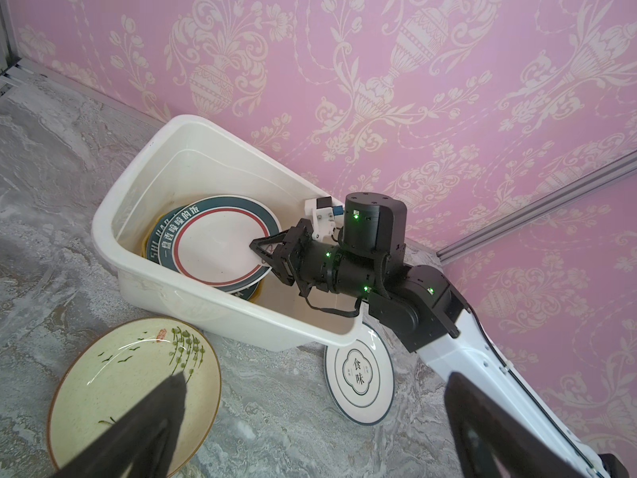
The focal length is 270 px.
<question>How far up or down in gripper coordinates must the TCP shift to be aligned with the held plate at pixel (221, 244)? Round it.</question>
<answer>5 inches down</answer>
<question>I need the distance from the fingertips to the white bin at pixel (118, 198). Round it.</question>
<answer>~11 inches</answer>
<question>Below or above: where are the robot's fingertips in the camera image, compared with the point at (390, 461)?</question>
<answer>above</answer>
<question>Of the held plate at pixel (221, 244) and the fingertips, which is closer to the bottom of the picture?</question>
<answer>the fingertips</answer>
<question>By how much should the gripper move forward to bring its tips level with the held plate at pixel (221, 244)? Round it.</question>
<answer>~13 inches</answer>
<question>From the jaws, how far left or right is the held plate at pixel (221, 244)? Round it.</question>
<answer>6 inches to the left</answer>
